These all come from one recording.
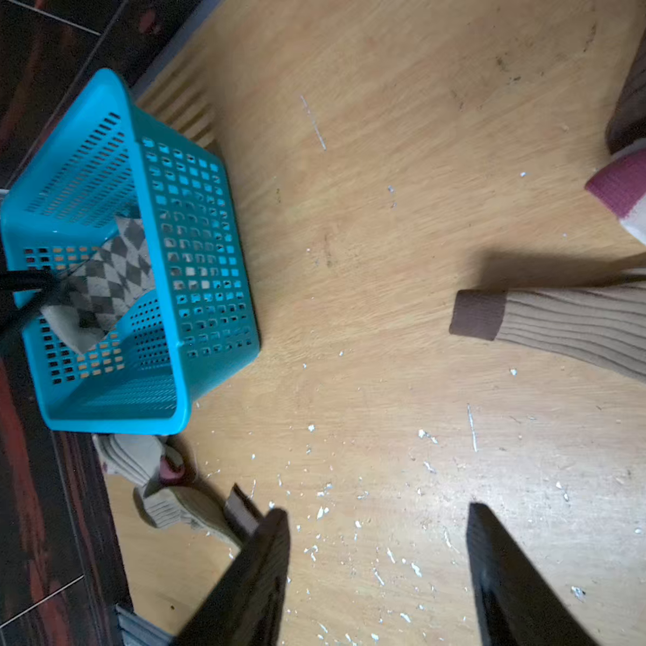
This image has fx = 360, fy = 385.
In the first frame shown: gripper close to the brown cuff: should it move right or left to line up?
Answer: right
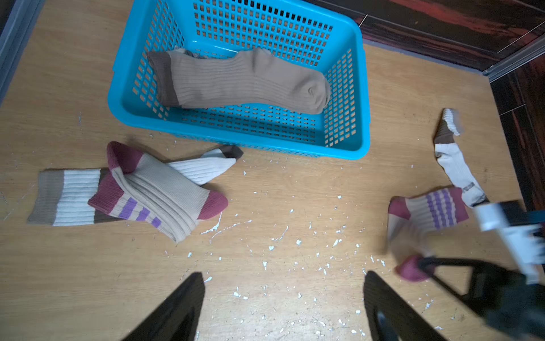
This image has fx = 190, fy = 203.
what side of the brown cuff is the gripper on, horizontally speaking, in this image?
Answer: right
